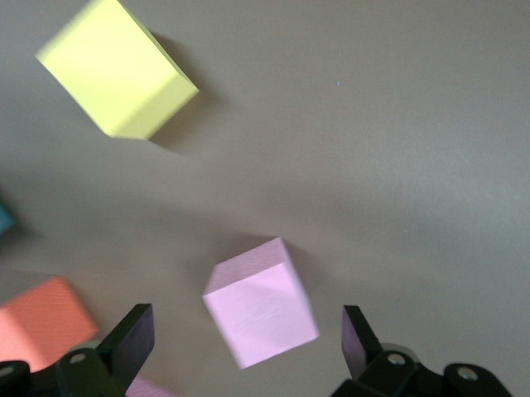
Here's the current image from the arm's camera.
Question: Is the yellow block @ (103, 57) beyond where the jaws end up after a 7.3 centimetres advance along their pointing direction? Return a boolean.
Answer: False

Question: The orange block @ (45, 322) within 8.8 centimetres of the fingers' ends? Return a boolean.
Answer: False

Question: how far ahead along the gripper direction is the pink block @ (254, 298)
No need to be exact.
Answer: 5 centimetres more.

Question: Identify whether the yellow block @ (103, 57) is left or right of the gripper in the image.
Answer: I'm going with left.

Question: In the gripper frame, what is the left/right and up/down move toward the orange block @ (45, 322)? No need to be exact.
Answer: To center the orange block @ (45, 322) on the tool axis, the gripper moves 16 centimetres left and 4 centimetres down.

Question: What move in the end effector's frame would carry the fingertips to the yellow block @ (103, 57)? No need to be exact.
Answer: You'd move 9 centimetres left, 15 centimetres up and 4 centimetres forward.

